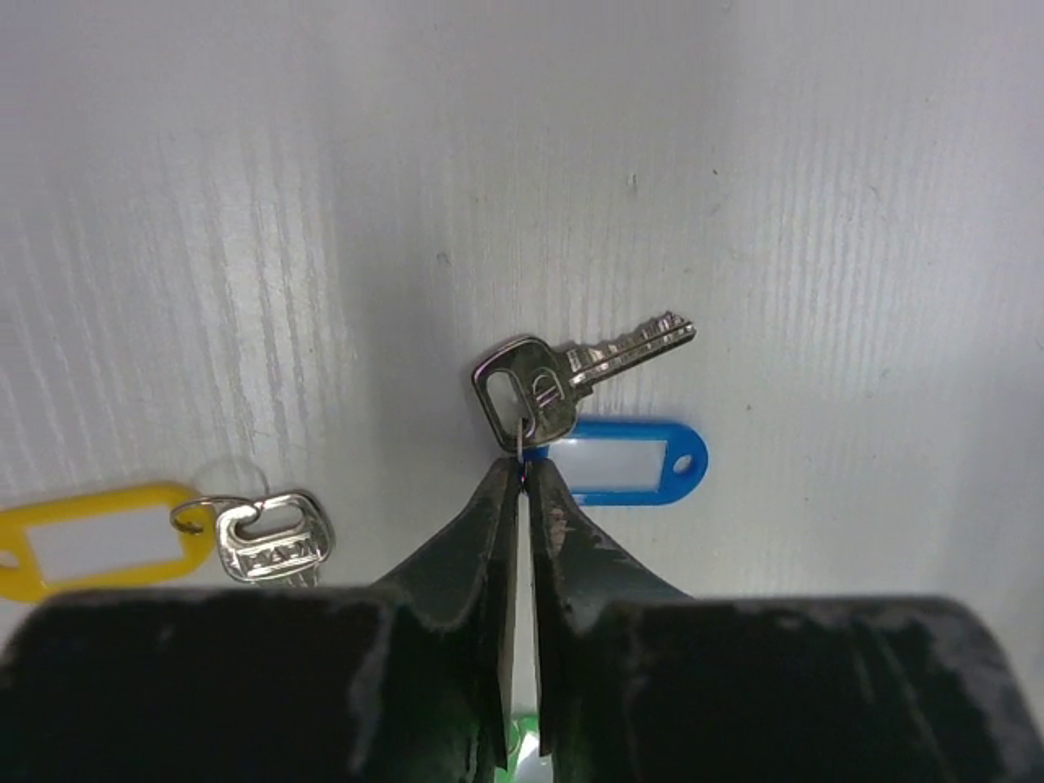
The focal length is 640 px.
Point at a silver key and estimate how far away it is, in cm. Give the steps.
Location: (548, 379)
Edge pixels: (486, 412), (687, 320)
Size in the image = √((687 - 486)² + (412 - 320)²) = 221 px
Real size ≈ 5.1 cm
Distance = focal length × real size / size in the image = 640 × 5.1 / 221 = 14.8 cm
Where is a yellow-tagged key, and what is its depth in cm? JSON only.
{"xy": [110, 539], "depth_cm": 13.7}
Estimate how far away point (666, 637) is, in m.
0.032
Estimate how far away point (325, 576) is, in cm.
15.1
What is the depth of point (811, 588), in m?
0.181
